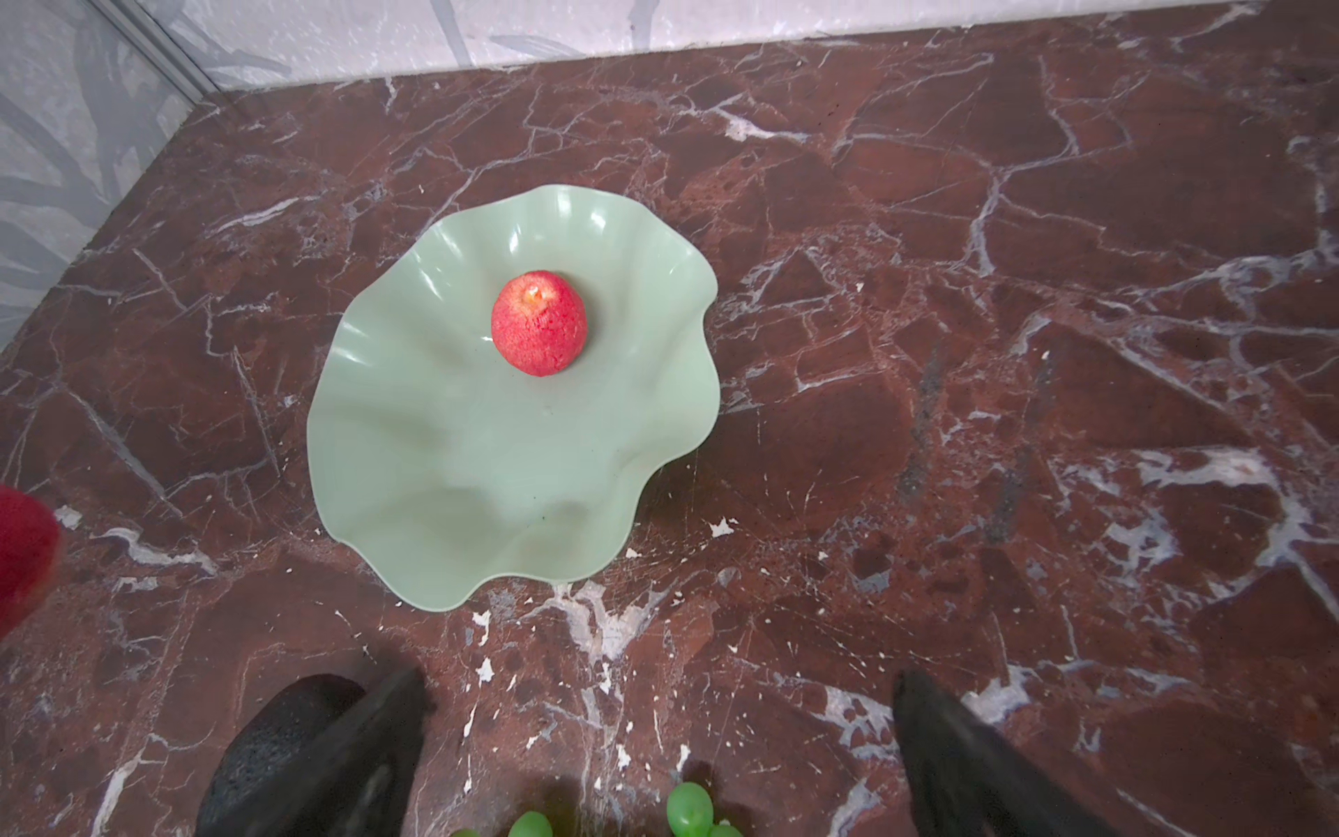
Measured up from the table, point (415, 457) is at 2.6 centimetres.
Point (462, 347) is 2.0 centimetres above the table.
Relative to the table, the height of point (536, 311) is 5.4 centimetres.
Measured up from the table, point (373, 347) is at 5.5 centimetres.
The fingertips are 15.1 centimetres off the table.
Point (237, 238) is 0.0 centimetres above the table.
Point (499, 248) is 4.8 centimetres above the table.
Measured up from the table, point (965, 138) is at 0.0 centimetres.
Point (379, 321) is 5.8 centimetres above the table.
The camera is 25.6 centimetres above the table.
